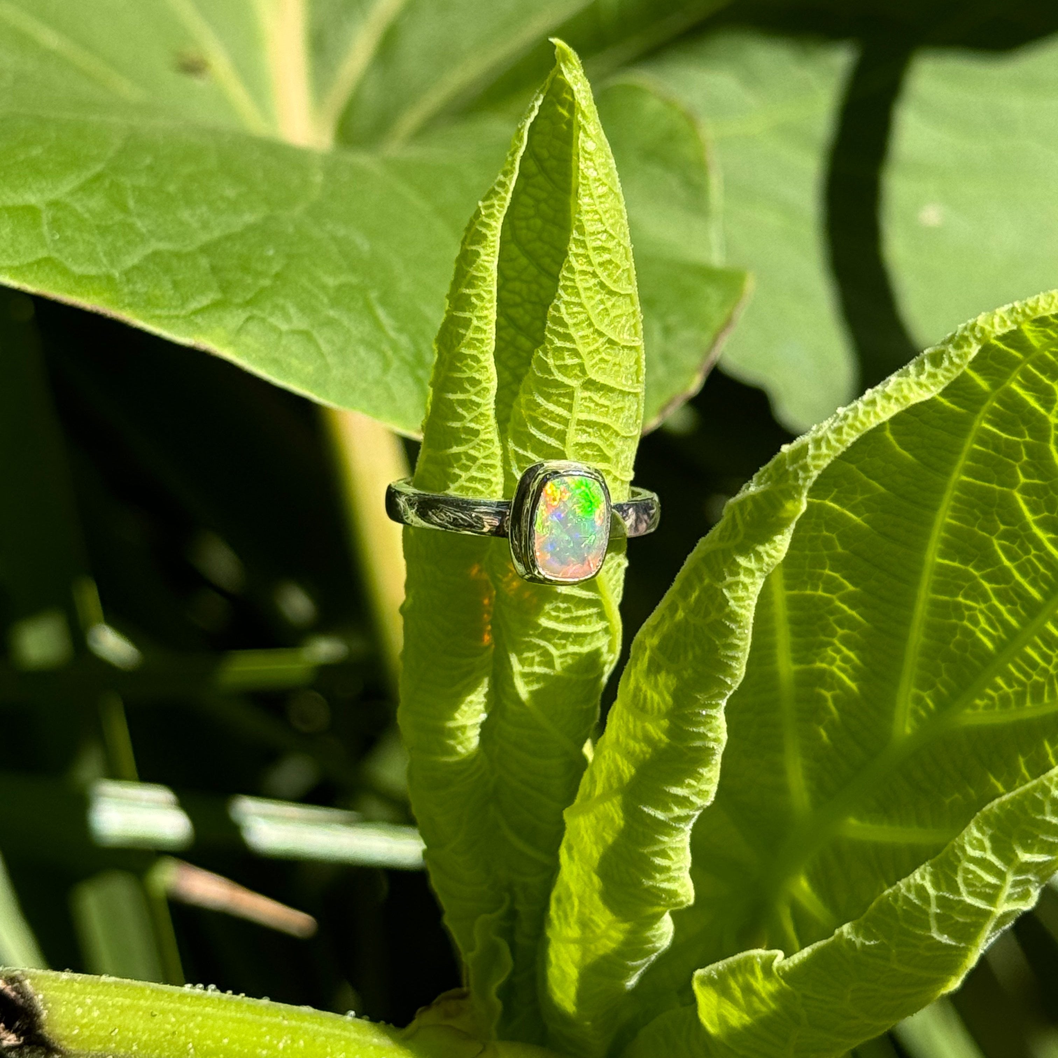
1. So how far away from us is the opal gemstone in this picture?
13.3 cm
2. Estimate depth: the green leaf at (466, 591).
14.1 cm
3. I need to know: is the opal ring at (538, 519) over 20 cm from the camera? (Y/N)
N
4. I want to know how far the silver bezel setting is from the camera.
13.3 cm
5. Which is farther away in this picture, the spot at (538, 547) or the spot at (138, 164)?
The spot at (138, 164)
